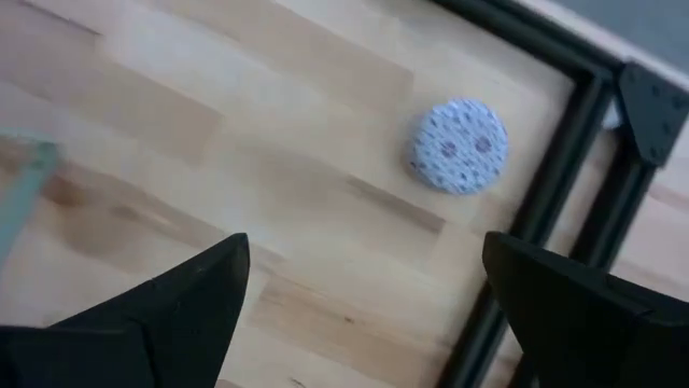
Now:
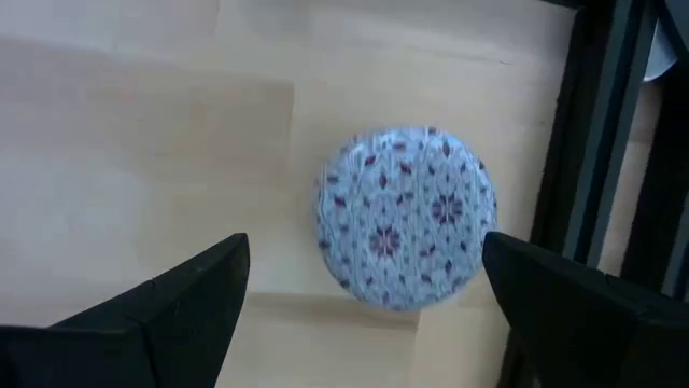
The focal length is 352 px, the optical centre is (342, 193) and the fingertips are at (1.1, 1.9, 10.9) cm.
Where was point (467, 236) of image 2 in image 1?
[490, 163]
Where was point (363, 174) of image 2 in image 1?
[447, 113]
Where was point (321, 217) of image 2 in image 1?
[421, 127]
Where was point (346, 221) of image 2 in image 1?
[434, 133]
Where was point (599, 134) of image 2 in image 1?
[570, 147]
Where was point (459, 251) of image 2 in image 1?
[483, 169]
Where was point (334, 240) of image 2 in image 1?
[425, 141]
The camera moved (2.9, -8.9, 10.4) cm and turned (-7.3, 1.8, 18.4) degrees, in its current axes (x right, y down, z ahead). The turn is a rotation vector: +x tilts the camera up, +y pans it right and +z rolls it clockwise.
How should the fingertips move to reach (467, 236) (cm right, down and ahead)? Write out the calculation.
In image 1: (490, 163)
Lens distortion: small
Corrected for the turn = (490, 163) rotated by (7.3, -1.8, -18.4) degrees = (457, 74)
Disparity in y = 74 - 236 = -162 px
Pixels from centre = 74 - 193 = -119 px
Depth = (focal length * move down - pixels from centre * move ahead) / disparity = (352 * (-8.9) - (-119) * 10.4) / (-162) = (-3132.8 - (-1237.6)) / (-162) = -1895.2 / (-162) = 11.7 cm
Right of the camera = (x - centre x) * depth / focal length = (467 - 342) * 11.7 / 352 = 4.2 cm
Down from the camera = (y - centre y) * depth / focal length = (236 - 193) * 11.7 / 352 = 1.4 cm
From the fingertips = (right, down, depth) - fingertips = (4.2, 1.4, 11.7) - (1.1, 1.9, 10.9) = (3.1, -0.5, 0.8) cm
Would closing now pinch that exact spot? maybe
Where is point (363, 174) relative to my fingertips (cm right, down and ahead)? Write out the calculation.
In image 1: (447, 113)
Lens distortion: small
Corrected for the turn = (447, 113) rotated by (7.3, -1.8, -18.4) degrees = (401, 37)
Disparity in y = 37 - 174 = -137 px
Pixels from centre = 37 - 193 = -156 px
Depth = (focal length * move down - pixels from centre * move ahead) / disparity = (352 * (-8.9) - (-156) * 10.4) / (-137) = (-3132.8 - (-1622.4)) / (-137) = -1510.4 / (-137) = 11.0 cm
Right of the camera = (x - centre x) * depth / focal length = (363 - 342) * 11.0 / 352 = 0.7 cm
Down from the camera = (y - centre y) * depth / focal length = (174 - 193) * 11.0 / 352 = -0.6 cm
From the fingertips = (right, down, depth) - fingertips = (0.7, -0.6, 11.0) - (1.1, 1.9, 10.9) = (-0.4, -2.5, 0.1) cm
Would closing now pinch that exact spot? no
